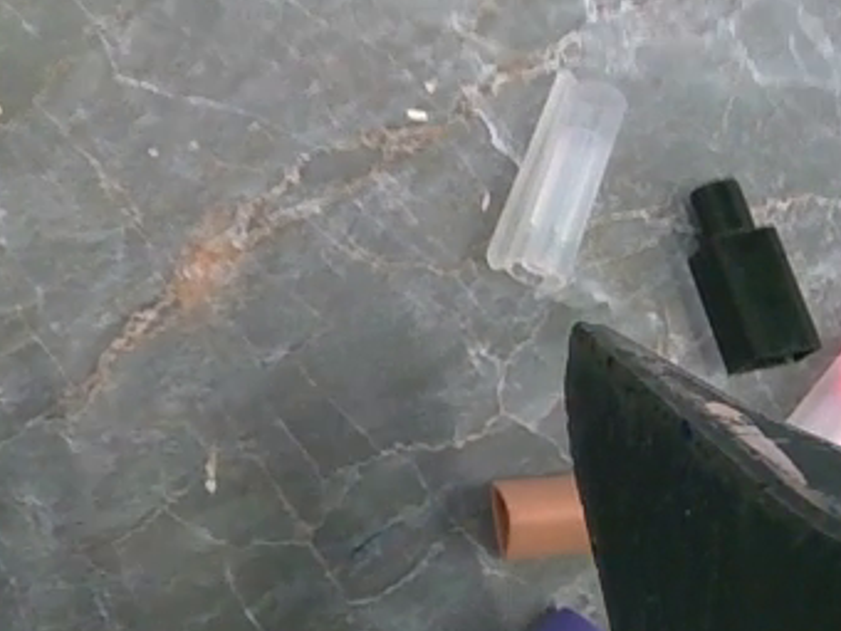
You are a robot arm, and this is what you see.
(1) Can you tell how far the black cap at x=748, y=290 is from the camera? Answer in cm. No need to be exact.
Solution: 19 centimeters
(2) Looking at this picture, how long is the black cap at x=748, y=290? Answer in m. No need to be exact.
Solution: 0.03 meters
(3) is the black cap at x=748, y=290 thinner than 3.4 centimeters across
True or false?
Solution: true
